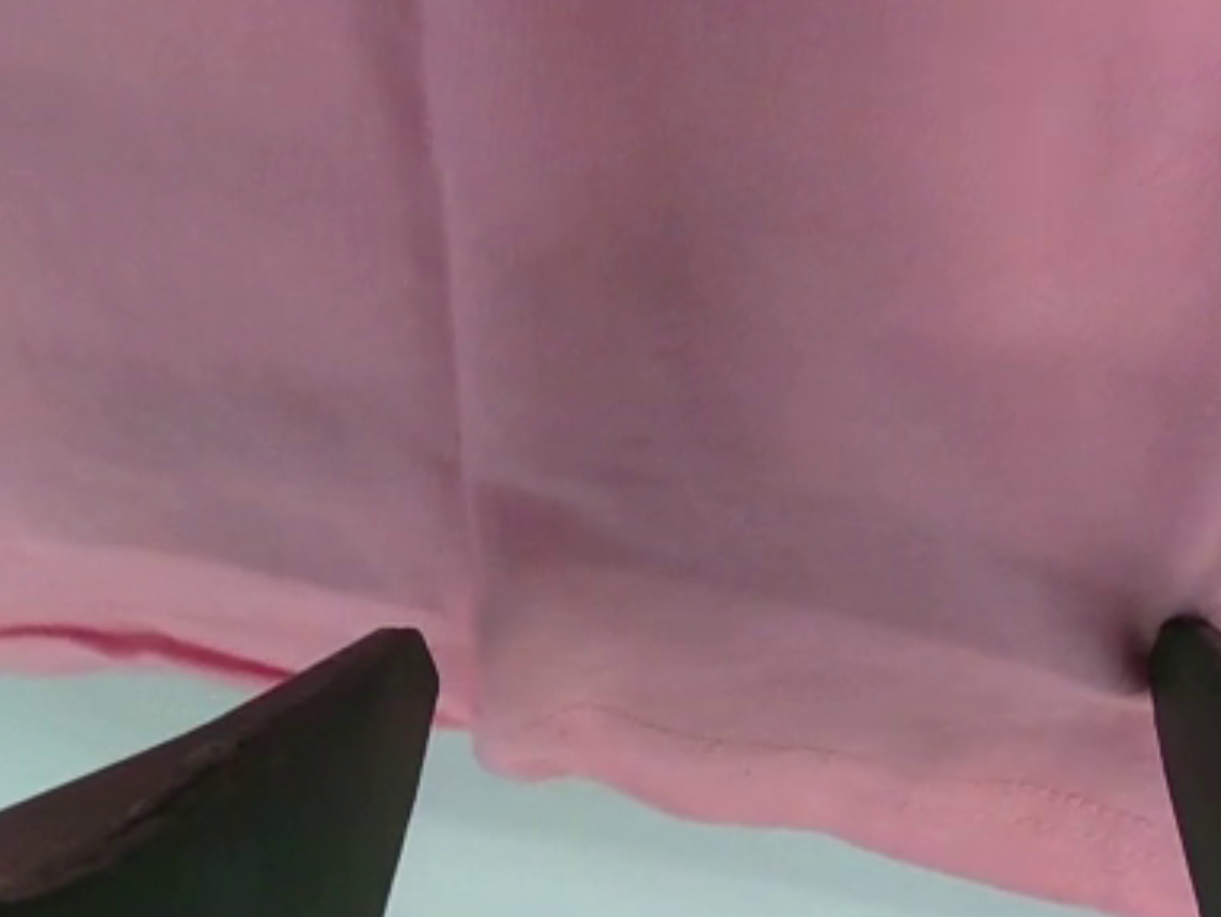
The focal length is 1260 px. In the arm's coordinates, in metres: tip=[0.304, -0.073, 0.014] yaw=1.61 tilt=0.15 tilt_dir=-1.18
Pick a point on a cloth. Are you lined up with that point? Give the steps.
Cloth: at (886, 206)
Where the gripper would land: (789, 620)
Offset right in the image: about 0.009 m
Offset up in the image: about 0.065 m
Image right, in the arm's axes = (cos(yaw), sin(yaw)) = (cos(1.61), sin(1.61)) = (-0.039, 0.999)
Image up, in the arm's axes = (-sin(yaw), cos(yaw)) = (-0.999, -0.039)
Move = offset right * image right + offset up * image up = 0.009 * (-0.039, 0.999) + 0.065 * (-0.999, -0.039) = (-0.065, 0.006) m
New position = tip + move = (0.304, -0.073) + (-0.065, 0.006) = (0.239, -0.067) m
Distance to move = sqrt((-0.065)^2 + 0.006^2) = 0.065 m
Lined up (within 0.02 m)? 0.065 >= 0.02, so no
